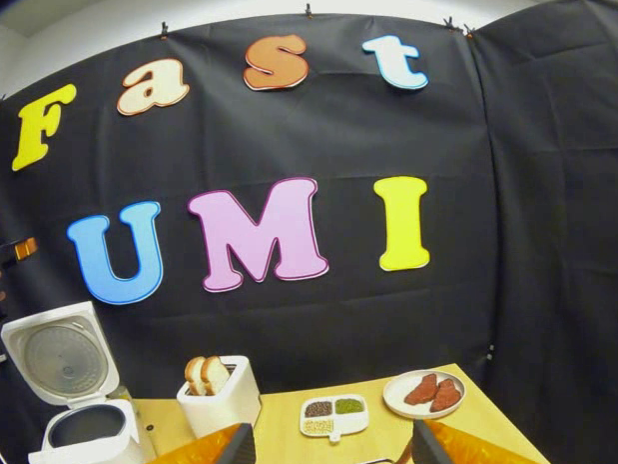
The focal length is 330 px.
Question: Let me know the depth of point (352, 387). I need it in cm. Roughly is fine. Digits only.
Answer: 75

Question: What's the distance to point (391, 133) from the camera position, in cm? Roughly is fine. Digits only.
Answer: 93

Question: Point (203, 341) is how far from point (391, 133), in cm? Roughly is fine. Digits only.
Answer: 91

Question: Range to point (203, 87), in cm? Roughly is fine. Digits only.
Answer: 87

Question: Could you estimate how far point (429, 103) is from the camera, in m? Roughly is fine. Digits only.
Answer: 0.95

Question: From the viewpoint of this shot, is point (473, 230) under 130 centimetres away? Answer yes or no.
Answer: yes

